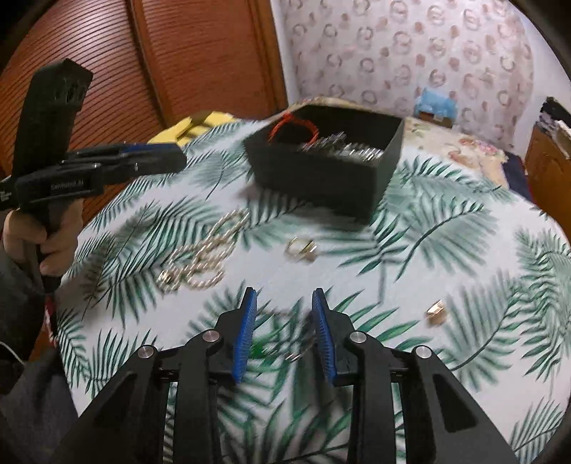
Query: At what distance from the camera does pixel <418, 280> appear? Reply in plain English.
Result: Pixel <418, 280> appears at a camera distance of 13.4 centimeters.
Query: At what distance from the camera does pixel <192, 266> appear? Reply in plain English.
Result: Pixel <192, 266> appears at a camera distance of 17.7 centimeters.
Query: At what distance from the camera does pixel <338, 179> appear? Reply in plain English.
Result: Pixel <338, 179> appears at a camera distance of 16.0 centimeters.
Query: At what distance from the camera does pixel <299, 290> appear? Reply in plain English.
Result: Pixel <299, 290> appears at a camera distance of 14.8 centimeters.
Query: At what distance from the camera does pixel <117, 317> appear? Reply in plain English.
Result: Pixel <117, 317> appears at a camera distance of 15.2 centimeters.
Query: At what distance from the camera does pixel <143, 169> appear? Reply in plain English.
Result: Pixel <143, 169> appears at a camera distance of 12.7 centimeters.
